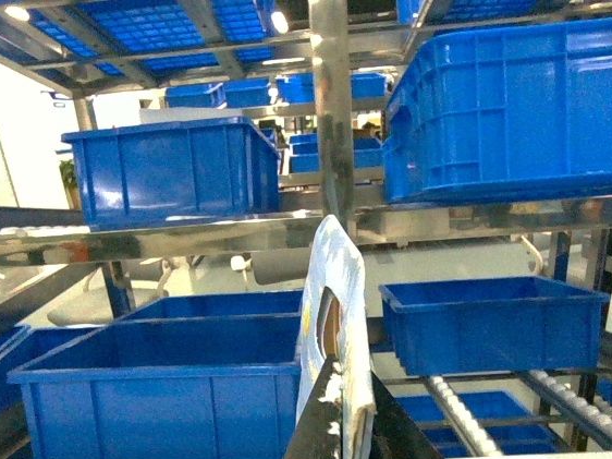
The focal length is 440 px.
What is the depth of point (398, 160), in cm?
70.3
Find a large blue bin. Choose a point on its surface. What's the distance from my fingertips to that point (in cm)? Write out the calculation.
Where the fingertips would meet: at (342, 369), depth ≈ 10.0 cm
Large blue bin: at (508, 113), depth ≈ 47.1 cm
Forward = object depth − fingertip depth = 47.1 − 10.0 = 37.1 cm
Right of the fingertips ≈ 21.1 cm
Down from the fingertips ≈ -19.2 cm
Distance = √(forward² + right² + down²) = √(37.1² + 21.1² + (-19.2)²) = 46.8 cm
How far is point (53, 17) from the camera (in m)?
0.757
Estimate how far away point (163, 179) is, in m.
0.789
